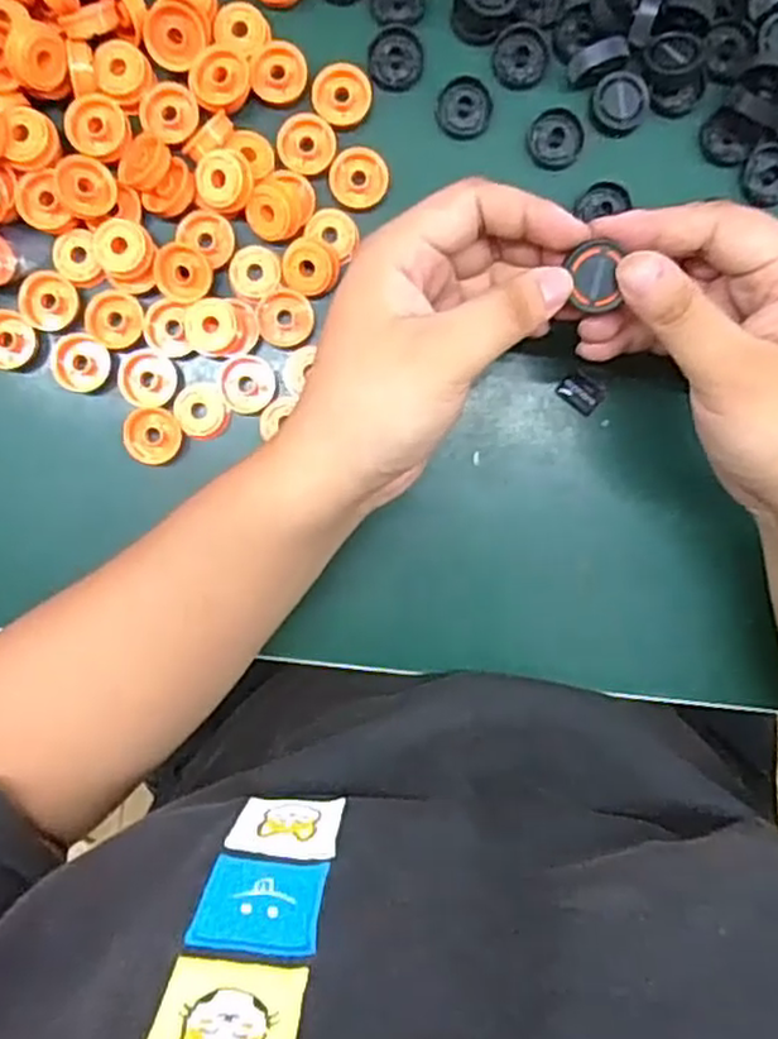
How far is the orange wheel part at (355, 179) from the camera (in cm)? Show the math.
Endpoints: (359, 146), (359, 212)
Real span ≈ 3.0 cm
Span in pixels = 212 - 146 = 66 px
Focal length ≈ 810 px
Distance = focal length · real span / span in pixels = 810 · 3.0 / 66 = 36.8 cm
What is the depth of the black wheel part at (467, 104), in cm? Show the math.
Endpoints: (464, 75), (464, 140)
Real span ≈ 2.9 cm
Span in pixels = 140 - 75 = 65 px
Distance = focal length · real span / span in pixels = 810 · 2.9 / 65 = 36.1 cm
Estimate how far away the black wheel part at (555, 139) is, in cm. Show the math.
Endpoints: (555, 108), (555, 171)
Real span ≈ 2.9 cm
Span in pixels = 171 - 108 = 63 px
Distance = focal length · real span / span in pixels = 810 · 2.9 / 63 = 37.3 cm
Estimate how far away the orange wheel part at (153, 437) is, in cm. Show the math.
Endpoints: (122, 437), (183, 437)
Real span ≈ 2.8 cm
Span in pixels = 183 - 122 = 61 px
Distance = focal length · real span / span in pixels = 810 · 2.8 / 61 = 37.2 cm
